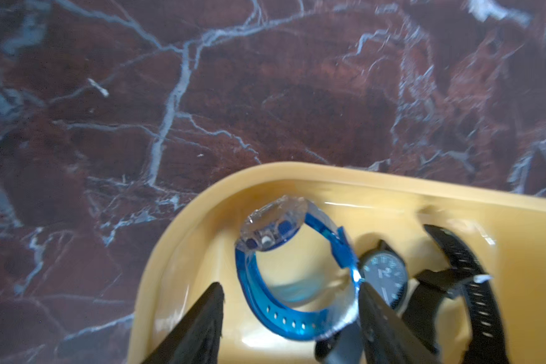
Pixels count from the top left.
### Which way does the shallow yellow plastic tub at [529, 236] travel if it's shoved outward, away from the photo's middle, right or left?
Right

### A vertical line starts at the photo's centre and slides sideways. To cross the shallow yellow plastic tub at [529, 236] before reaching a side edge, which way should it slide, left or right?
Right

